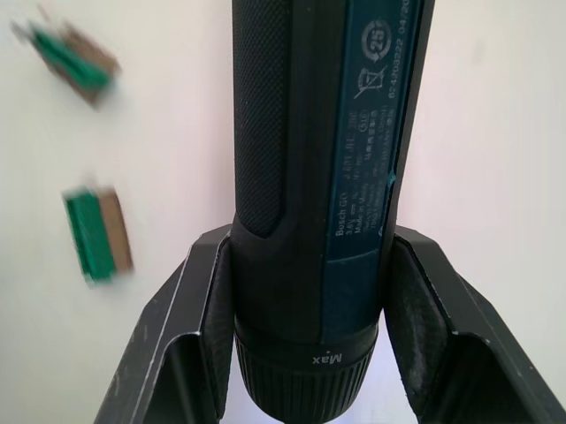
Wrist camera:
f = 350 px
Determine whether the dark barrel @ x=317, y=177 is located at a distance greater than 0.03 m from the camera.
Yes.
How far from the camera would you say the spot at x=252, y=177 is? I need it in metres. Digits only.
0.068
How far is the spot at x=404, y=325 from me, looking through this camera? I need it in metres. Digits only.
0.074
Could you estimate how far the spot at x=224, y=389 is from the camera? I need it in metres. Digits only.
0.071
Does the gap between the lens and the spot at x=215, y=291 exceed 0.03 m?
Yes.
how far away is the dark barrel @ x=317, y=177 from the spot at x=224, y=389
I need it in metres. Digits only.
0.048
